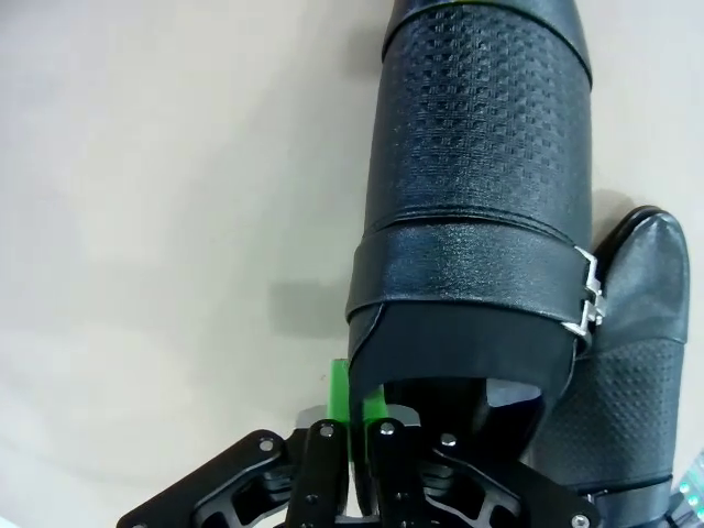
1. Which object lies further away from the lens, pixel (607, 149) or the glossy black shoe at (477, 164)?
Looks like pixel (607, 149).
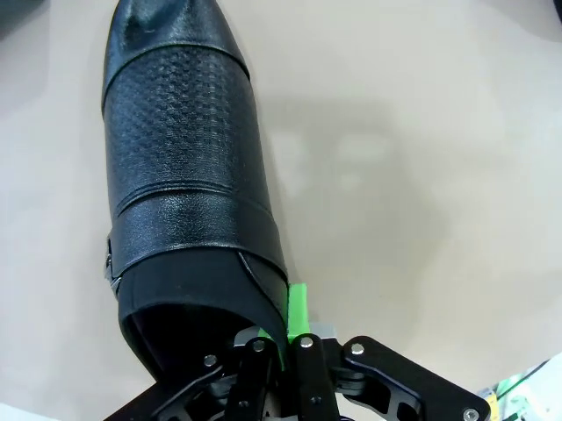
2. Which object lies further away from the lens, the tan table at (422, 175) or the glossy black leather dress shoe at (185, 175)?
Looks like the tan table.
